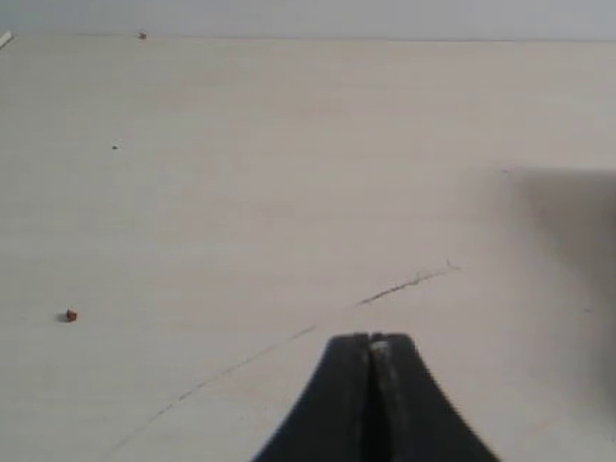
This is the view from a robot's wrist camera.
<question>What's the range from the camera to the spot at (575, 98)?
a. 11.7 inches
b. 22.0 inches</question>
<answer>b</answer>
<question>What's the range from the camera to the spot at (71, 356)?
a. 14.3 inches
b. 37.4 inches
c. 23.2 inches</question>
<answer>a</answer>
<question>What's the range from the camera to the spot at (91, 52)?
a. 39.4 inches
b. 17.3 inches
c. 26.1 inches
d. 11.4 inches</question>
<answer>c</answer>
